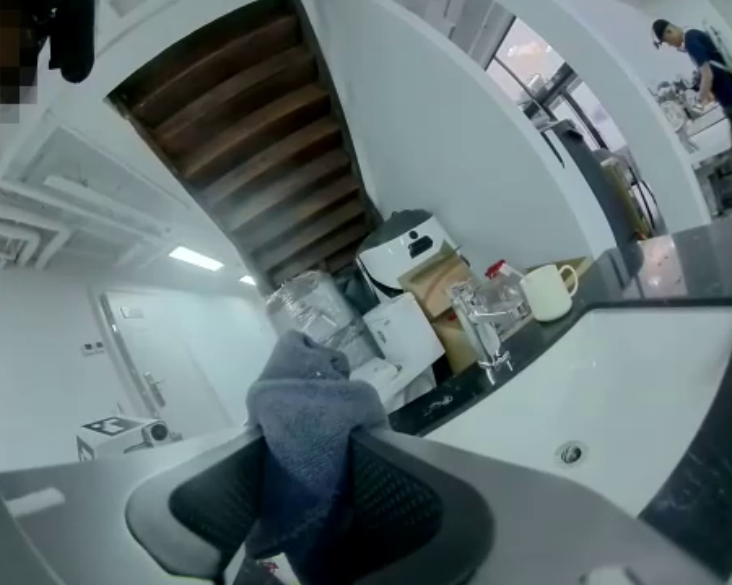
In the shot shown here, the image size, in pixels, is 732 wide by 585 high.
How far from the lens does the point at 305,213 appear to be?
2.046 meters

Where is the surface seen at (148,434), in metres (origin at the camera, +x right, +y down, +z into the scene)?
(-0.208, 0.143, 0.160)

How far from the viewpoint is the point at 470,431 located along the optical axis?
33.4 centimetres

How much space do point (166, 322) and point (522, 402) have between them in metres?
3.066

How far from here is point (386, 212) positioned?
2159mm

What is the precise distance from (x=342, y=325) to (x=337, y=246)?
1.245 metres

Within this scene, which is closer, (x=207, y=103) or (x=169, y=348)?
(x=207, y=103)

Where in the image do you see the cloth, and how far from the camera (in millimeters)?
[303, 449], 80 millimeters

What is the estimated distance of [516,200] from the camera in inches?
39.32

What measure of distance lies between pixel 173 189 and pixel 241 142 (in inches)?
31.56

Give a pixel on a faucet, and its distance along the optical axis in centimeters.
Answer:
[475,325], 45.4 centimeters

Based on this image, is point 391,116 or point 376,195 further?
point 376,195

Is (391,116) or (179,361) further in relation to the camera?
(179,361)

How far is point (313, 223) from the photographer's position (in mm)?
2278

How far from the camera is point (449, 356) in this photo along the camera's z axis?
1.183m

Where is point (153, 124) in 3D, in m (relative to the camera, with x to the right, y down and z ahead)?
(-1.255, -1.099, 1.010)

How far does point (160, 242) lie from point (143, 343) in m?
1.041

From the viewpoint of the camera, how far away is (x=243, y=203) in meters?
1.757

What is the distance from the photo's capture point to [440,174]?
4.317 feet
